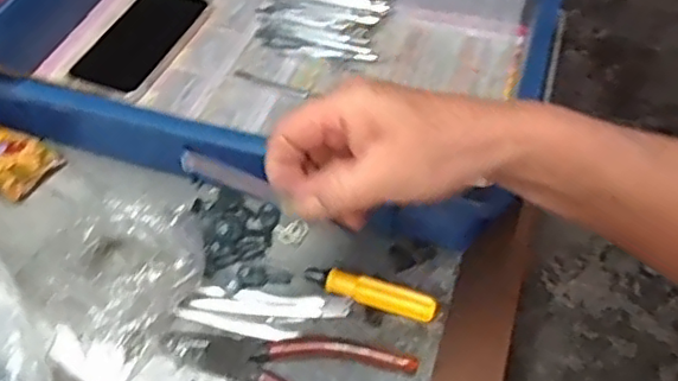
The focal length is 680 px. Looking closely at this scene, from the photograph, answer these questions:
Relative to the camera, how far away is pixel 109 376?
0.412m

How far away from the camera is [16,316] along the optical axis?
0.380 m

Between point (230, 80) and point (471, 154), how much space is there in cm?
31.1

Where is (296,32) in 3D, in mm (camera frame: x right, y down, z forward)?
(-39, -141, 604)

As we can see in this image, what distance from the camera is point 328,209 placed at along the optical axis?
0.314m

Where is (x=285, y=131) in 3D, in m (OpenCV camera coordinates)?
(-0.026, -0.028, 0.315)

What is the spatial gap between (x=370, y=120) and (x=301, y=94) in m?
0.263

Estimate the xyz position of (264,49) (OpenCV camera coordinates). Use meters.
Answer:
(-0.067, -0.125, 0.597)

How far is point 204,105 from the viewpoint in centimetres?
55.7

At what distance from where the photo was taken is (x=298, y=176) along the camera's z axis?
0.322m

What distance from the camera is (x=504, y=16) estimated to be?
0.616 m

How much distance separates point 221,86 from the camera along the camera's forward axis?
0.572 meters

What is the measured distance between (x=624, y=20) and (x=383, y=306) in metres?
1.369

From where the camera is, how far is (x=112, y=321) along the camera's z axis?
1.353 feet

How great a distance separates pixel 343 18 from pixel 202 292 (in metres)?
0.292

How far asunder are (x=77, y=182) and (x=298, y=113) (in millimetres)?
275

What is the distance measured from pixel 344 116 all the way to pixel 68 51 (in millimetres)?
392

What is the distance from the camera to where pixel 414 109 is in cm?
30.6
